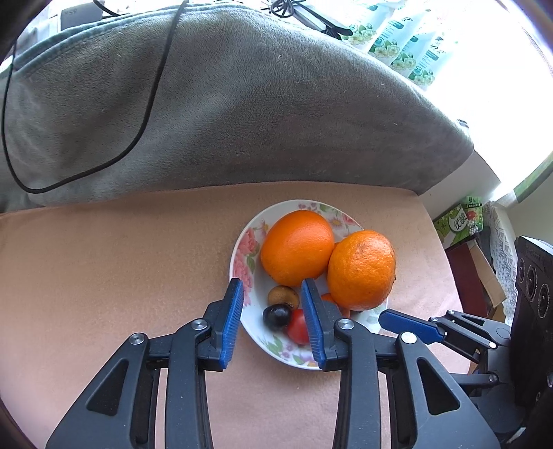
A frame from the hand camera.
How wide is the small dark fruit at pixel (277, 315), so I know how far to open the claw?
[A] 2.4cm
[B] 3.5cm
A

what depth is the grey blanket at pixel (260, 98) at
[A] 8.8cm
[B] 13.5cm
B

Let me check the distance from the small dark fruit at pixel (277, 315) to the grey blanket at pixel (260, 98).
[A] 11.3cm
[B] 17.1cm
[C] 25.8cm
B

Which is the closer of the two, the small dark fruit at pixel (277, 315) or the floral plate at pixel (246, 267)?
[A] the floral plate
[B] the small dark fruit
B

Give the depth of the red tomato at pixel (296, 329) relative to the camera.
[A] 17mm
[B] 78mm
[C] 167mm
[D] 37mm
C

